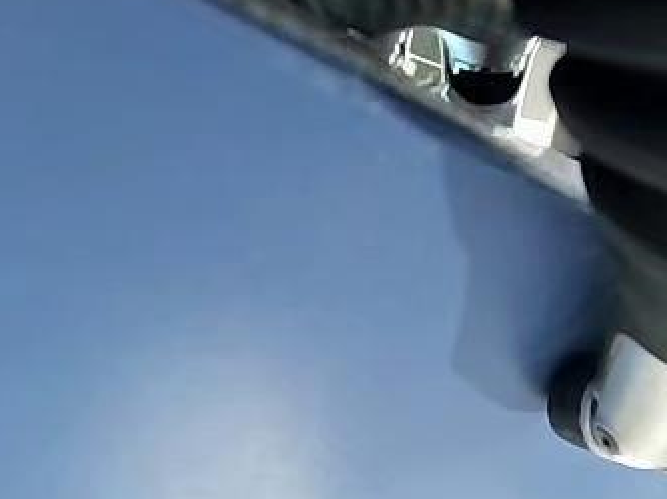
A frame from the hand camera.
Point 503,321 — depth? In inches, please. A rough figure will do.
approximately 4 in

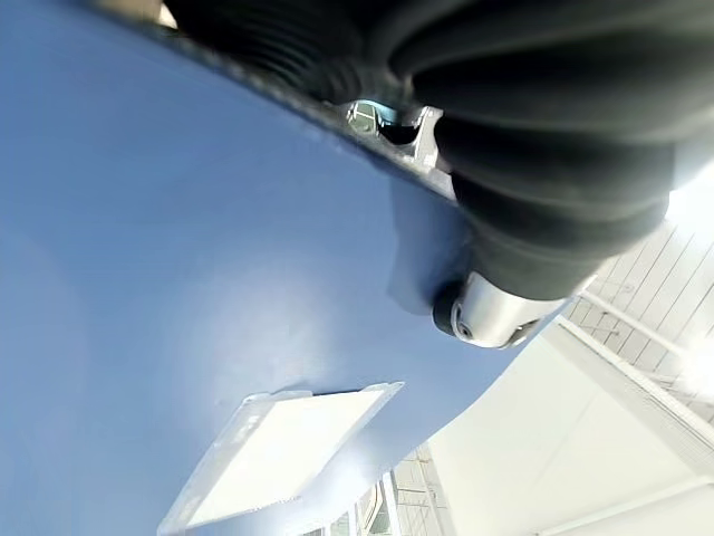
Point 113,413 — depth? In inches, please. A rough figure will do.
approximately 4 in

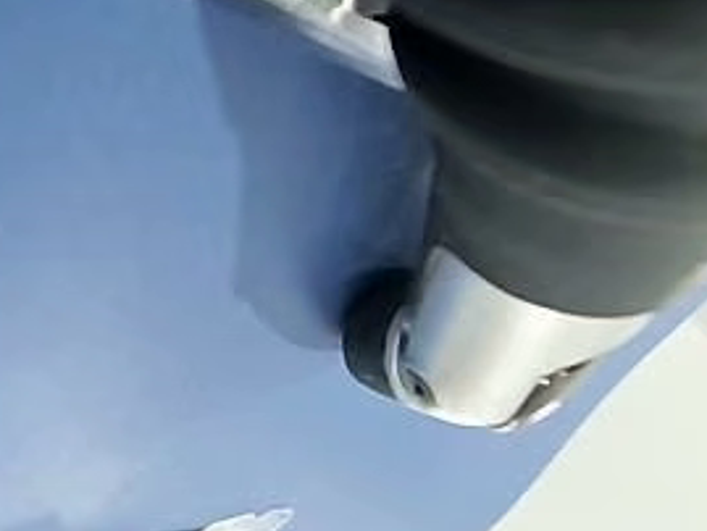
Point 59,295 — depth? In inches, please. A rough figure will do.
approximately 4 in

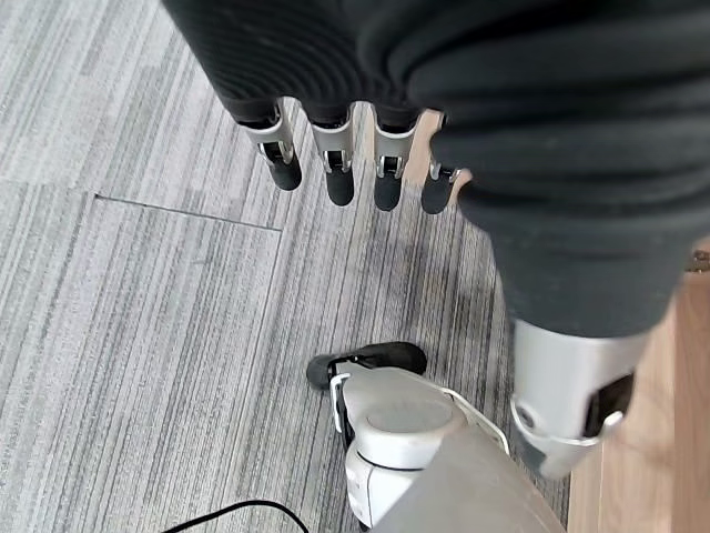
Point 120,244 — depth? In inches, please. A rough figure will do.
approximately 22 in

